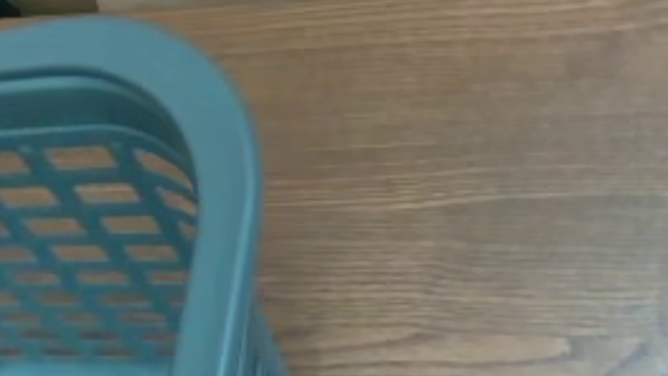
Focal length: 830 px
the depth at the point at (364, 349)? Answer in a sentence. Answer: I'd say 479 mm.
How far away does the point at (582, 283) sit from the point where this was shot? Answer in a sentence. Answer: It's 472 mm away.
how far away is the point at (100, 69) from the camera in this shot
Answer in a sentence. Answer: It's 244 mm away.
